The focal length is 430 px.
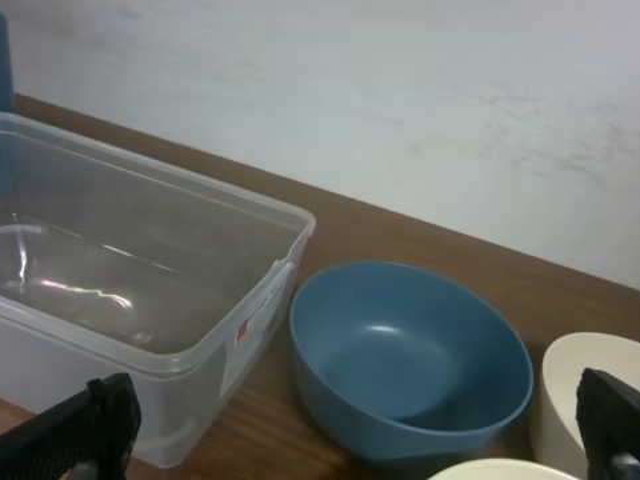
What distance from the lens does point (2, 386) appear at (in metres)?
0.27

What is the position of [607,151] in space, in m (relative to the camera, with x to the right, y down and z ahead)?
(0.360, -0.111, 0.516)

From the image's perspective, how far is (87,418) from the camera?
0.262 feet

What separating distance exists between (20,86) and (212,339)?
0.77 meters

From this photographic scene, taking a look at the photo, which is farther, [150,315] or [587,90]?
[587,90]

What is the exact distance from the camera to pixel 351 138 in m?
0.61

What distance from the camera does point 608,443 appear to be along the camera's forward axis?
0.08 metres

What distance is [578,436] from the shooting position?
24.1cm

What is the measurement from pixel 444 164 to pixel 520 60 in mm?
157

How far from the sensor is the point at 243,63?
618 mm

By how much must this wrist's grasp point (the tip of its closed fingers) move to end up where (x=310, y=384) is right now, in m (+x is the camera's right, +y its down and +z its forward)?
(-0.011, 0.052, 0.166)

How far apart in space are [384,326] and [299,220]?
0.12 m

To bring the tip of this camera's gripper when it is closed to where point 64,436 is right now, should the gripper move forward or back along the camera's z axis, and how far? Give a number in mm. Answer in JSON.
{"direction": "back", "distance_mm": 20}

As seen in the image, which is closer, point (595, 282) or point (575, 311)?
point (575, 311)

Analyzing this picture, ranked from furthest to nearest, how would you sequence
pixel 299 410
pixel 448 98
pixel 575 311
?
pixel 448 98, pixel 575 311, pixel 299 410

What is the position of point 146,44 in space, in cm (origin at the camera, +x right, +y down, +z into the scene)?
(-25.6, -28.9, 65.3)

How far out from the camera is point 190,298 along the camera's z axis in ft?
1.26

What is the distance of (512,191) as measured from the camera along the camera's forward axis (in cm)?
57.4

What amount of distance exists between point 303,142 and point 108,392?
58.0 cm

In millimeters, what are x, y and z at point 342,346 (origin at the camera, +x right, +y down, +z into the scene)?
(18, 86, 352)

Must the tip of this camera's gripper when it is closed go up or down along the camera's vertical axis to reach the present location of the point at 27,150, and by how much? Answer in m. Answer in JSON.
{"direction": "up", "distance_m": 0.115}

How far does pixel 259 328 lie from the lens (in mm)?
303

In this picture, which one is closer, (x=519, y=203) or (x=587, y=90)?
(x=587, y=90)

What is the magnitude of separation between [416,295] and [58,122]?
628 mm

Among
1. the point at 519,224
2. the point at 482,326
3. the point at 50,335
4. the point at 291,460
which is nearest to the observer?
the point at 50,335

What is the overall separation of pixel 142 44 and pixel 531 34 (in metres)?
0.54

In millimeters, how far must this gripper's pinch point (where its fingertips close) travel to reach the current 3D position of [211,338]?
137
